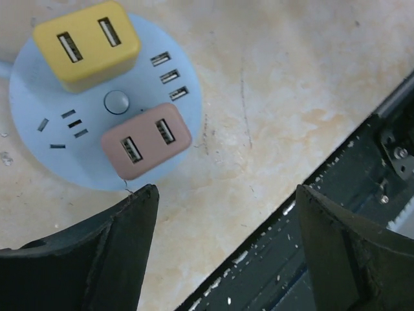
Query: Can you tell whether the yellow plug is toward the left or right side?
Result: left
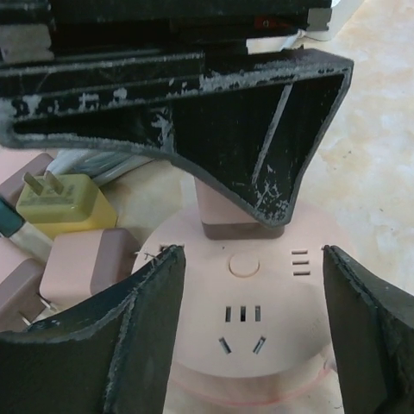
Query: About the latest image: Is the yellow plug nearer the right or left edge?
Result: left
